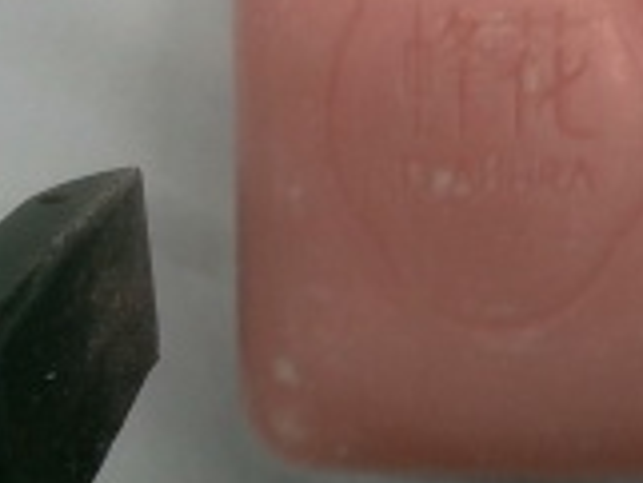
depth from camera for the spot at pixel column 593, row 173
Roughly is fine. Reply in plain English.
79 millimeters or so.
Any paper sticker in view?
No.
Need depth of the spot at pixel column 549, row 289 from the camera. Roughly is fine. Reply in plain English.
I'd say 82 millimeters.
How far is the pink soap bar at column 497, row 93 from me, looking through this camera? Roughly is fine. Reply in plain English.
Close to 78 millimeters.
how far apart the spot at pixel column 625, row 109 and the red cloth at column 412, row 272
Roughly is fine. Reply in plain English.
I'd need a view that shows the red cloth, and this one doesn't.
